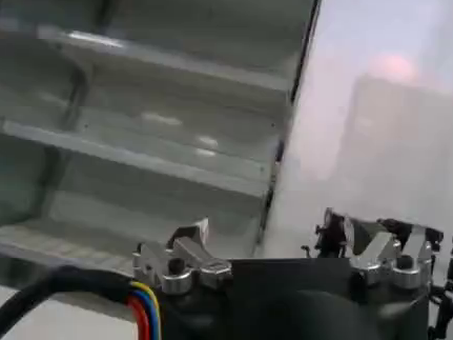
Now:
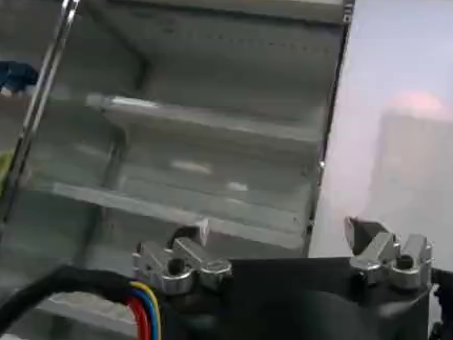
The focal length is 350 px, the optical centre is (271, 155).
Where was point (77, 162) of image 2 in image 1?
[31, 101]
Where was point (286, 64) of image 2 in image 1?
[260, 9]
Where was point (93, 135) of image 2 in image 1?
[48, 73]
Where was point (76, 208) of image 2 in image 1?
[31, 151]
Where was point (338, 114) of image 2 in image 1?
[311, 67]
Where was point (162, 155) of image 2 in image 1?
[126, 99]
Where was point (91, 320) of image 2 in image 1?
[50, 263]
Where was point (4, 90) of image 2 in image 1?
out of view
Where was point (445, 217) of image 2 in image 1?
[406, 174]
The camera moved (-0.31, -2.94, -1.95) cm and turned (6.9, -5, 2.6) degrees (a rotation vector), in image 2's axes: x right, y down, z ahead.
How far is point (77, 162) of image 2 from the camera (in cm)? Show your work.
In image 1: (31, 101)
Lens distortion: small
With the camera's turn undone = (31, 101) rotated by (-6.9, 5, -2.6) degrees = (74, 155)
Disparity in y = 155 − 162 = -7 px, too small to triangulate
Depth by eye ≈ 135.2 cm
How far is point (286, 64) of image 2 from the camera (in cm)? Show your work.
In image 1: (260, 9)
Lens distortion: small
With the camera's turn undone = (260, 9) rotated by (-6.9, 5, -2.6) degrees = (285, 56)
Disparity in y = 56 − 64 = -8 px, too small to triangulate
Depth by eye ≈ 146.6 cm
